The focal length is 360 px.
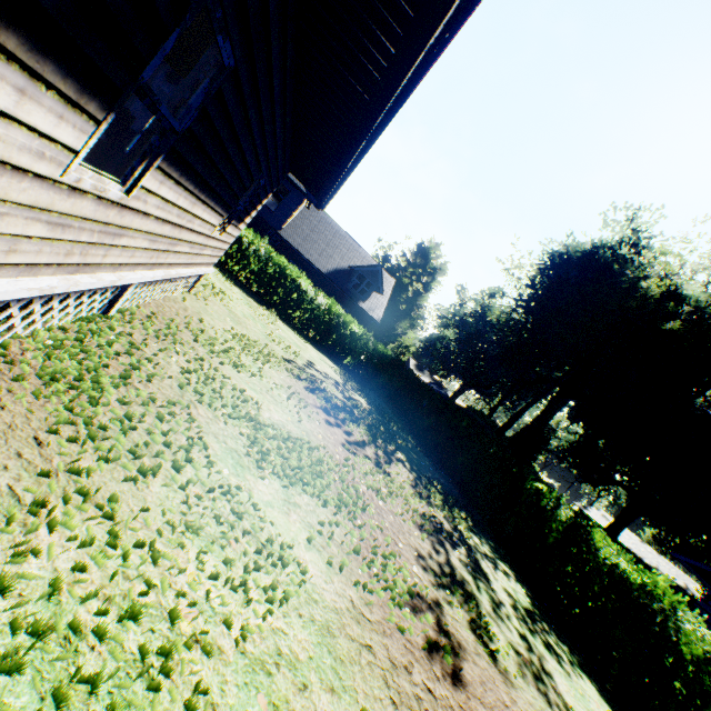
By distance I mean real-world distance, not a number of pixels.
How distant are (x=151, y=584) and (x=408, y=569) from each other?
410 centimetres

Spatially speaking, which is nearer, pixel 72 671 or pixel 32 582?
pixel 72 671

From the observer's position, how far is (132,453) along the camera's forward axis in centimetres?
338

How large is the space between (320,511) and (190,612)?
259 centimetres

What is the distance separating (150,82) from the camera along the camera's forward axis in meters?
8.65

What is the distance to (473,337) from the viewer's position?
2931 inches

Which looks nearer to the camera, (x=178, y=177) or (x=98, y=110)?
(x=98, y=110)

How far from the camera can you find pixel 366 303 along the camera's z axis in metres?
29.6

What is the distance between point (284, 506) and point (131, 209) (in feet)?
12.3

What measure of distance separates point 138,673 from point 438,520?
7.37 m

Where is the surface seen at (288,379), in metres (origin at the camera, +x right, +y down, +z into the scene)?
(-1.83, 0.65, 9.70)

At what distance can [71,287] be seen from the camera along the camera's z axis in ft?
10.9

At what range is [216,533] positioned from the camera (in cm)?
334

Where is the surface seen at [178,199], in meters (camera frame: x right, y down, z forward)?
(-2.17, -1.91, 4.35)

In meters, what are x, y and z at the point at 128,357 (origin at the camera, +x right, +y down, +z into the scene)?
(-3.02, 0.02, 4.73)

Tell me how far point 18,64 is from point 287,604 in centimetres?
402

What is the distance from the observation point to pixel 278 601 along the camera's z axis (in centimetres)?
321

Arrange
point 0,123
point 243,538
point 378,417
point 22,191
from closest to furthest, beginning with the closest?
1. point 0,123
2. point 22,191
3. point 243,538
4. point 378,417

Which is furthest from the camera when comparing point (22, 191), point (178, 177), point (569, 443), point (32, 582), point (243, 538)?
point (569, 443)

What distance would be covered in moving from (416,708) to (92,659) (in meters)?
2.86

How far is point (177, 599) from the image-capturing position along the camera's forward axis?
2.56 meters

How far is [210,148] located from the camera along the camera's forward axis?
13.4ft

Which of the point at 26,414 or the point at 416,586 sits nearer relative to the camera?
the point at 26,414
